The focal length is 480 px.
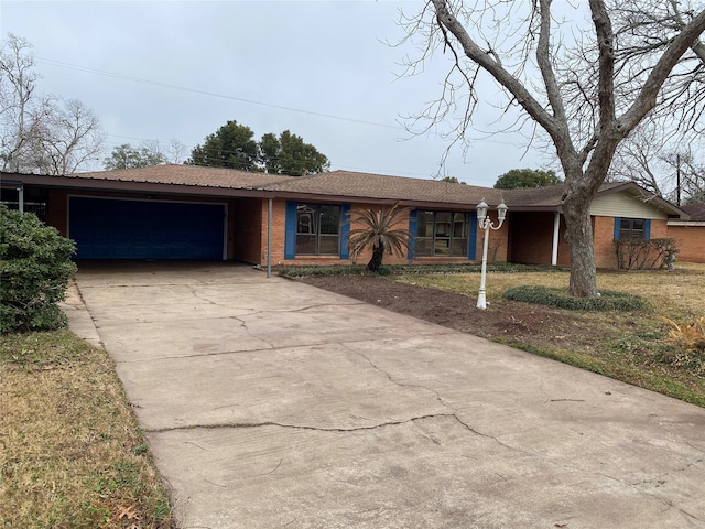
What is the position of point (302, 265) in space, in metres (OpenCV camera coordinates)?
(-1.73, 0.02, 16.72)

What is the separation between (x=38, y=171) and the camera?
3500 cm

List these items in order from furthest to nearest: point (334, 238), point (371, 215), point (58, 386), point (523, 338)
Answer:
point (334, 238) → point (371, 215) → point (523, 338) → point (58, 386)

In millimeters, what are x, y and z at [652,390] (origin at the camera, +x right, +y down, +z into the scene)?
(3156, 1326, 5094)

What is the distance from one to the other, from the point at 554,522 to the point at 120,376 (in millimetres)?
4128

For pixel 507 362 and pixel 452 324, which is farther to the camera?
pixel 452 324

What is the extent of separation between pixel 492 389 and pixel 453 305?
4.81 meters

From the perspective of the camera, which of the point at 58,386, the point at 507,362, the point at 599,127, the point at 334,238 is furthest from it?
the point at 334,238

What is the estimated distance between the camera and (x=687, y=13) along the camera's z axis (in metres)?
10.1

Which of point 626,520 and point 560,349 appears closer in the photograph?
point 626,520

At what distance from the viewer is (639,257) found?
20844 mm

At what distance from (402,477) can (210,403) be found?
1959 millimetres

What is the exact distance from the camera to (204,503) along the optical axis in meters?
2.74

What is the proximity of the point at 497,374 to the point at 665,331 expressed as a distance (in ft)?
14.0

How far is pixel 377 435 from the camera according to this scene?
3.73 metres

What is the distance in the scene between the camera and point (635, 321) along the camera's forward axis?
29.0 feet

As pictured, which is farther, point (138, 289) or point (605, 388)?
point (138, 289)

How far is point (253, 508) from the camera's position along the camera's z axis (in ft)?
8.86

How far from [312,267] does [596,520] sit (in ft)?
45.7

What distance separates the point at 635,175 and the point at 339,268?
22.3m

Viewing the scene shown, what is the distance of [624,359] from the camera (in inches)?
246

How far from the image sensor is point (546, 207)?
60.6 ft

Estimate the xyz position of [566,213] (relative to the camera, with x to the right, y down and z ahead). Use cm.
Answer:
(478, -114, 1080)
